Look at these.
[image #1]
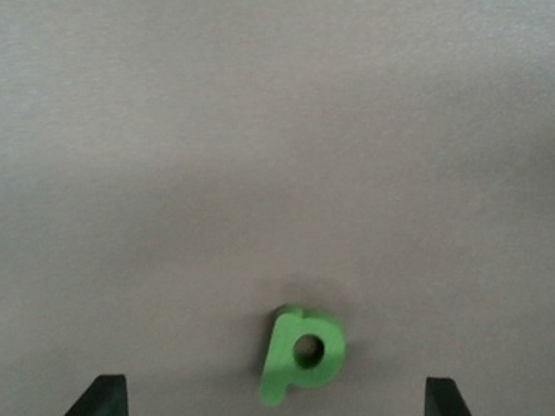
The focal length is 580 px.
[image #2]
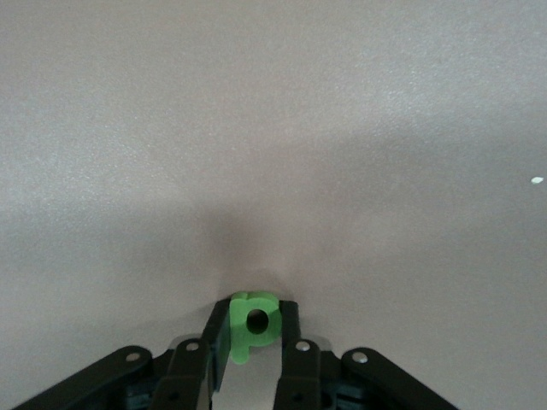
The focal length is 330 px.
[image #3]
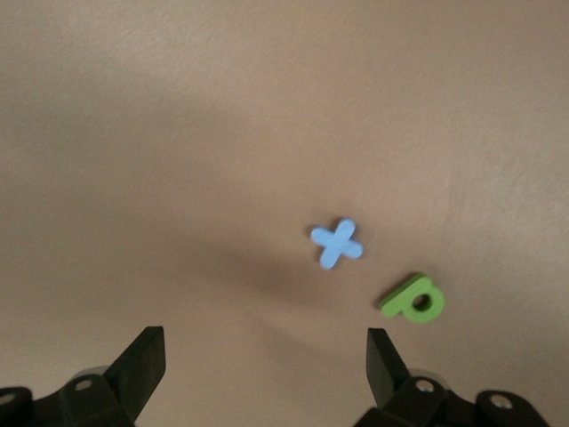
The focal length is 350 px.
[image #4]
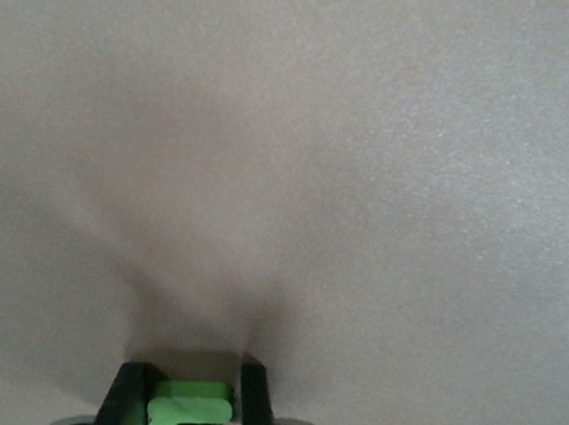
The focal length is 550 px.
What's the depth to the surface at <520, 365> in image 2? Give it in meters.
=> 0.162 m
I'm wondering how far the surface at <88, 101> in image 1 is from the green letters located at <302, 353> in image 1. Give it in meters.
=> 0.105 m
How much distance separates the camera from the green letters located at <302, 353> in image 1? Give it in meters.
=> 0.191 m
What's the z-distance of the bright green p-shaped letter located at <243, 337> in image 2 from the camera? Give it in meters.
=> 0.150 m
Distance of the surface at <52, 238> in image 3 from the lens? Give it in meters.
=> 0.210 m
